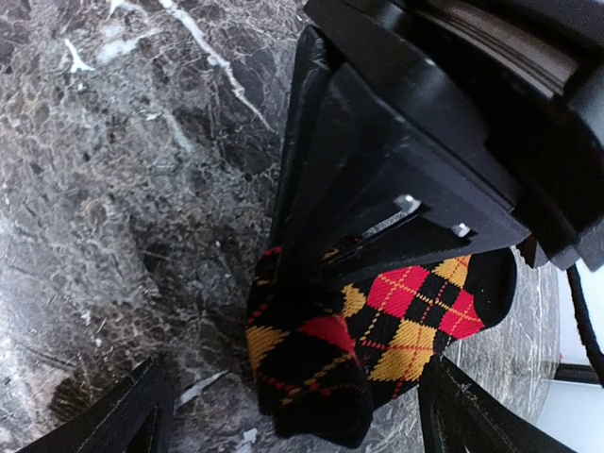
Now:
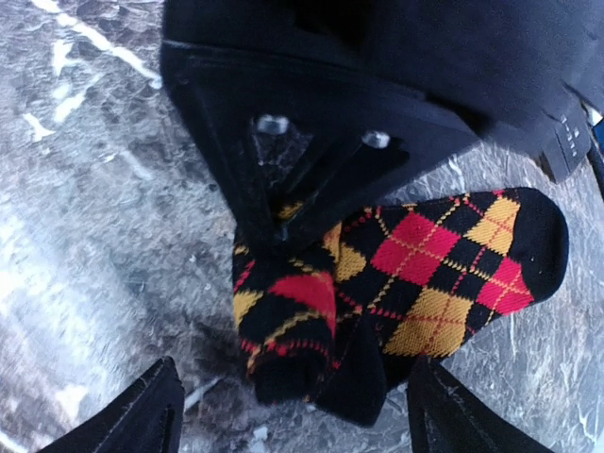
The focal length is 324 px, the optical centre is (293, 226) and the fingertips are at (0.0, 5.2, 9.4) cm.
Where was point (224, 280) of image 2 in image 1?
[244, 271]
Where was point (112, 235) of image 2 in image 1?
[138, 199]
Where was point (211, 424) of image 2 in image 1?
[204, 422]
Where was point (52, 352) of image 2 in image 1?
[31, 322]
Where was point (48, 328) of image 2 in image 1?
[33, 292]
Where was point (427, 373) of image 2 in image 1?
[440, 371]
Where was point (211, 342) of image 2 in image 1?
[221, 333]
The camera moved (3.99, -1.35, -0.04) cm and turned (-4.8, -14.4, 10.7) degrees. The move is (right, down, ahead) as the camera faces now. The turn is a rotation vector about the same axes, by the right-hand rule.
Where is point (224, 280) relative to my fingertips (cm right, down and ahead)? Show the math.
Match in image 1: (244, 271)
Lens distortion: small
With the camera's turn undone = (244, 271) rotated by (4.8, 14.4, -10.7) degrees = (332, 244)
Disparity in x = 332 − 224 = 108 px
Pixels from centre = 332 − 293 = 39 px
Depth = (focal length × move right − pixels from centre × move ahead) / disparity = (324 × 3.99 − 39 × (-0.04)) / 108 = (1292.76 − (-1.56)) / 108 = 1294.32 / 108 = 12.0 cm
Right of the camera = (x − centre x) × depth / focal length = (224 − 293) × 12.0 / 324 = -2.6 cm
Down from the camera = (y − centre y) × depth / focal length = (280 − 226) × 12.0 / 324 = 2.0 cm
From the fingertips = (right, down, depth) − fingertips = (-2.6, 2.0, 12.0) − (0.0, 5.2, 9.4) = (-2.6, -3.2, 2.6) cm
Between the fingers? no
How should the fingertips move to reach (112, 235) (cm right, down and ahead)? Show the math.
Match in image 1: (138, 199)
Lens distortion: too large to triangulate
Estimated depth ≈ 10.7 cm
Right of the camera ≈ -6.7 cm
Down from the camera ≈ 0.3 cm
From the fingertips = (right, down, depth) − fingertips = (-6.7, 0.3, 10.7) − (0.0, 5.2, 9.4) = (-6.7, -4.9, 1.3) cm
Between the fingers? no
